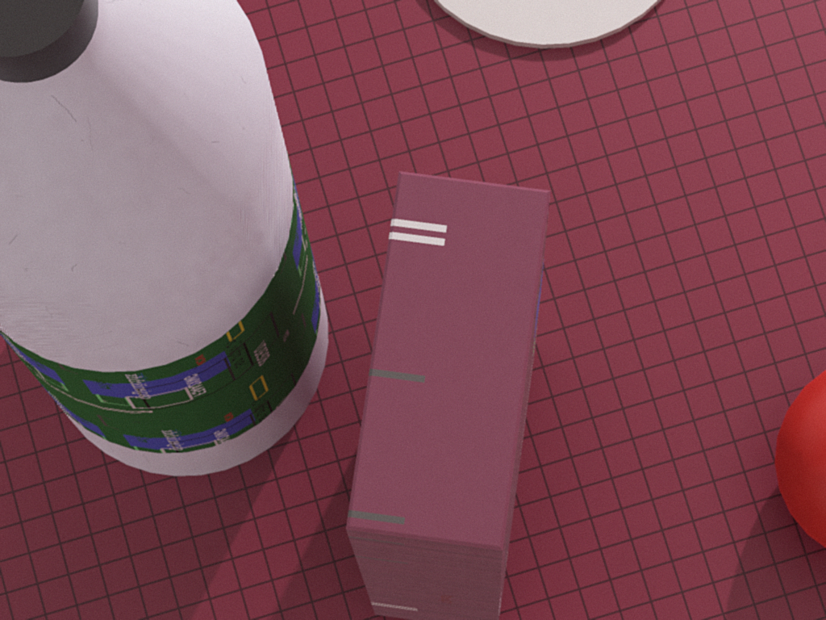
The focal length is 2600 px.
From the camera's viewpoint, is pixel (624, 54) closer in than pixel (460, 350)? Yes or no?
no
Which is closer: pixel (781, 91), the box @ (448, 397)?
Between pixel (781, 91) and the box @ (448, 397), the one more in the foreground is the box @ (448, 397).
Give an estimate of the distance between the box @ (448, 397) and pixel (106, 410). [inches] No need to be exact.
A string stretched from the box @ (448, 397) to pixel (106, 410) would measure 5 in.
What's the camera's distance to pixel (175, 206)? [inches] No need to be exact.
In camera coordinates, pixel (175, 206) has a depth of 22 in.
